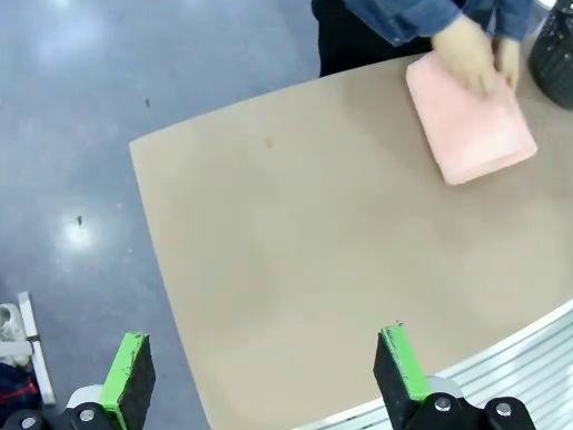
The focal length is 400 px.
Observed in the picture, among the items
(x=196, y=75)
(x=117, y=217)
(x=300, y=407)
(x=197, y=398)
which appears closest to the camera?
(x=300, y=407)

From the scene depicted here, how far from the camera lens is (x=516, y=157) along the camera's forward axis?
0.637m

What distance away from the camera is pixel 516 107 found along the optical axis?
0.628 m

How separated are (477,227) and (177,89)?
150.4 cm

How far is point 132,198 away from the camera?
165.3cm

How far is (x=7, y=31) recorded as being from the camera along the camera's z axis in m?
1.936

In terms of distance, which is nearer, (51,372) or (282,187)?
(282,187)

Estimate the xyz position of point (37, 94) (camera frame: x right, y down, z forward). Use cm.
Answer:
(-131.6, -65.7, 180.2)

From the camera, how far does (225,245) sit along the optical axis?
0.699 meters

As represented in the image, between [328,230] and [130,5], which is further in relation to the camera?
[130,5]

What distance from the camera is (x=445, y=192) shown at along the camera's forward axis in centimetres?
72.6

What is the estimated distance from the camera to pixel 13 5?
6.551 feet

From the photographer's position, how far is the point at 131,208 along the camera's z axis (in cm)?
164.2

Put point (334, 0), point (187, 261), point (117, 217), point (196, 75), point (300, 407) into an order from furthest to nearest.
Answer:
1. point (196, 75)
2. point (117, 217)
3. point (334, 0)
4. point (187, 261)
5. point (300, 407)

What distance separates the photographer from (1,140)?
1739 mm

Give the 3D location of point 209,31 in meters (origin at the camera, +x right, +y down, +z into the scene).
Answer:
(-0.375, -0.921, 1.863)

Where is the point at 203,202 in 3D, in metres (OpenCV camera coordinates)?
(-0.150, -0.024, 0.720)

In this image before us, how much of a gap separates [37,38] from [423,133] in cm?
225.1

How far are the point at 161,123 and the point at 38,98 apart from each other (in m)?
0.771

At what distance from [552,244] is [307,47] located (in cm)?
149.0

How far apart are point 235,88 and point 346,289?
1344 millimetres

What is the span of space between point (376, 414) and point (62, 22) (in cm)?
243.7

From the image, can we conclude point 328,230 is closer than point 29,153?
Yes
